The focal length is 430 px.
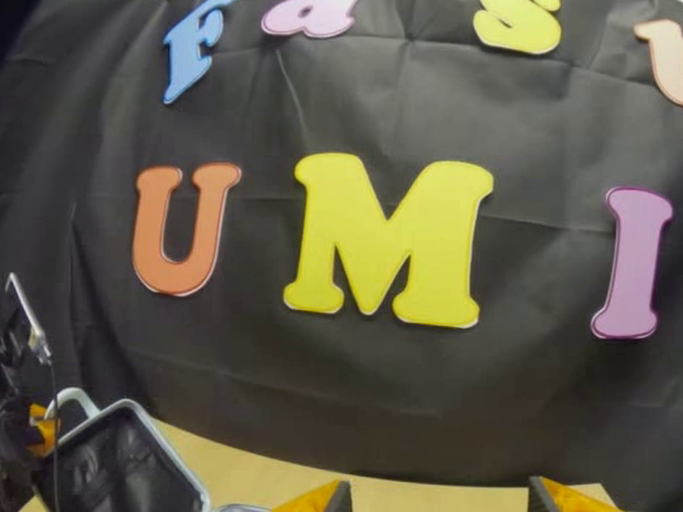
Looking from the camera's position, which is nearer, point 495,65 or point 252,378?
point 495,65

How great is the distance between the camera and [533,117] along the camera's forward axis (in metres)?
0.693

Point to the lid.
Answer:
[127,482]

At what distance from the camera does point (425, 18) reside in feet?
2.471

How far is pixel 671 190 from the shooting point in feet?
1.986

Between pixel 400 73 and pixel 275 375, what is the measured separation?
0.747 metres

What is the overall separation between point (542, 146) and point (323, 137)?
1.407 ft

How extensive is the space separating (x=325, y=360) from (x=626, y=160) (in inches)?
29.22

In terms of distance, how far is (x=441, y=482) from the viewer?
27.99 inches

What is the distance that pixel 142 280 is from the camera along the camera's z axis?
3.237 feet

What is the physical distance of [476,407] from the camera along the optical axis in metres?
0.684

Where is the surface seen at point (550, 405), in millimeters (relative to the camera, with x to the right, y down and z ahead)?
(387, 322, 653)

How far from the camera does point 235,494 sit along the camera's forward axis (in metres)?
0.654

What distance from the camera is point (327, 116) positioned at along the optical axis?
0.807 m

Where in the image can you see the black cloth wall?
(413, 398)

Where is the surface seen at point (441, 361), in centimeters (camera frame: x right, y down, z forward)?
(17.6, 21.6, 70.1)

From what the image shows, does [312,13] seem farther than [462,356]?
Yes

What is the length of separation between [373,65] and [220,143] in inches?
15.55

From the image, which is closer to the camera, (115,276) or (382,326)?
(382,326)
